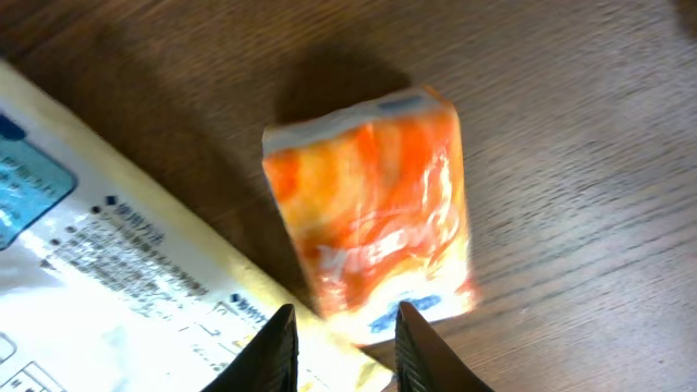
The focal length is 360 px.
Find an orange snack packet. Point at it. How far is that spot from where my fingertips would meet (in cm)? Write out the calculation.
Where the fingertips would meet: pixel (346, 322), depth ≈ 9.5 cm
Orange snack packet: pixel (364, 169), depth ≈ 8.8 cm
Ahead = object depth - fingertip depth = 8.8 - 9.5 = -0.7 cm
Right of the fingertips ≈ 0.4 cm
Down from the fingertips ≈ -4.1 cm
Distance = sqrt(ahead^2 + right^2 + down^2) = sqrt((-0.7)^2 + 0.4^2 + (-4.1)^2) = 4.2 cm
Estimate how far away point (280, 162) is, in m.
0.086
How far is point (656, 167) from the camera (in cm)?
13.2
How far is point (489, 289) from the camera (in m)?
0.150
